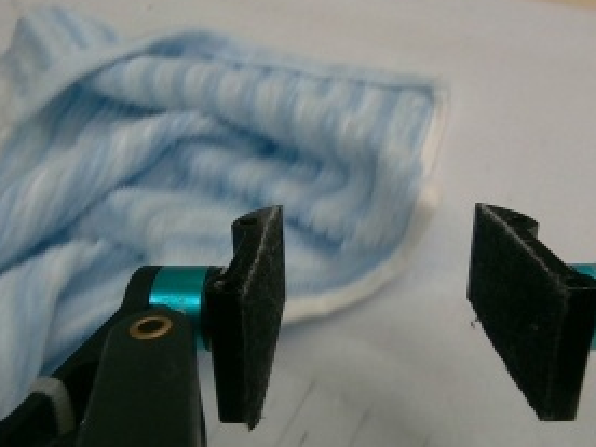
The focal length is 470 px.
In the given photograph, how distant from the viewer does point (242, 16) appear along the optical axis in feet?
1.014

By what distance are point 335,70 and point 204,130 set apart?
0.081 m

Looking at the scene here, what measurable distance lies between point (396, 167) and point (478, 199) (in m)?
0.037

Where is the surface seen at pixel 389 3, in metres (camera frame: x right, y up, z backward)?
(0.058, 0.140, -0.294)

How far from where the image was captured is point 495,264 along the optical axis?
90mm

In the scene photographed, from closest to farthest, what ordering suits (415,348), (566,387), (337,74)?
(566,387)
(415,348)
(337,74)

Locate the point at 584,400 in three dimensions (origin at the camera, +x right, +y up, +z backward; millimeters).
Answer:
(85, -53, -133)

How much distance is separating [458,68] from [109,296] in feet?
0.658

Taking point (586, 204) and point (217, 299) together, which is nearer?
point (217, 299)

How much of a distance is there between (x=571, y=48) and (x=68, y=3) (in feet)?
1.122

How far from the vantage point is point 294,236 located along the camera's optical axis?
7.47 inches

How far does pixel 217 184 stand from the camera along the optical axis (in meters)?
0.214

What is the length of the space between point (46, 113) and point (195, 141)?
93 mm

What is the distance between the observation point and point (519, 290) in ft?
0.266

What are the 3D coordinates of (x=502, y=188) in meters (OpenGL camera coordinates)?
(0.085, 0.014, -0.189)

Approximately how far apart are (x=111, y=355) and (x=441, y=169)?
167 millimetres

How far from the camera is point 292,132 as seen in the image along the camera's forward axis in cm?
21.8

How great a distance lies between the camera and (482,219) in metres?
0.096

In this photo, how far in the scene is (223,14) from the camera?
0.314 metres

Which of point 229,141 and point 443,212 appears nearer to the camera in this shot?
point 443,212

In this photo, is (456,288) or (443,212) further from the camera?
(443,212)

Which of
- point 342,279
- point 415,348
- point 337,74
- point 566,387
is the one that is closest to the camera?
point 566,387

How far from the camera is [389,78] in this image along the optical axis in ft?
0.802
